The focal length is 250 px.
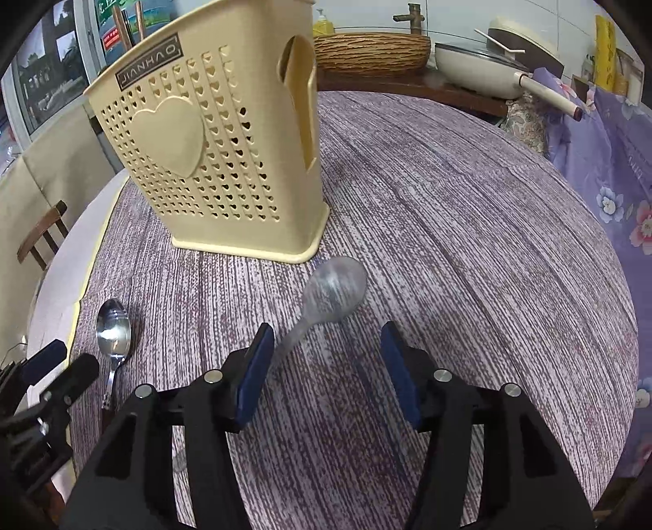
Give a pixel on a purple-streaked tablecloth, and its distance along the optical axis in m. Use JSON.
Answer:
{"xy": [468, 253], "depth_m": 0.154}

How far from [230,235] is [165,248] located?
83mm

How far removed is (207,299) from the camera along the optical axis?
152 millimetres

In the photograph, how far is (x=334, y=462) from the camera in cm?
8.8

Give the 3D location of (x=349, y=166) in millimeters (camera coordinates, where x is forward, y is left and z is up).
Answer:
(227, -21, 92)

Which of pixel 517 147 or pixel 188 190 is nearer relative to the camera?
pixel 188 190

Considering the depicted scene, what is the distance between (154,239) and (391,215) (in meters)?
0.214

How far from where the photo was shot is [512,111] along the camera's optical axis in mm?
420

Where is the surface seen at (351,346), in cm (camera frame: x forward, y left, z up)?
(12.5, -1.3, -4.3)

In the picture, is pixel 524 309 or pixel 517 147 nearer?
pixel 524 309

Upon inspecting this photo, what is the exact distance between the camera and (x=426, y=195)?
7.70 inches

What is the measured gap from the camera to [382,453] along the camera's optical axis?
0.291 feet

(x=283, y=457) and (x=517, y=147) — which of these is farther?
(x=517, y=147)

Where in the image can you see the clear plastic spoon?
(332,292)

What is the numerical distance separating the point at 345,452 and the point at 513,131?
73.9 cm

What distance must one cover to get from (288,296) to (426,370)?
0.092m

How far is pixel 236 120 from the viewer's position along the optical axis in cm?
8.9

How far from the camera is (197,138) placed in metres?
0.098

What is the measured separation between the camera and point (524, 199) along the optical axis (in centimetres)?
18.5
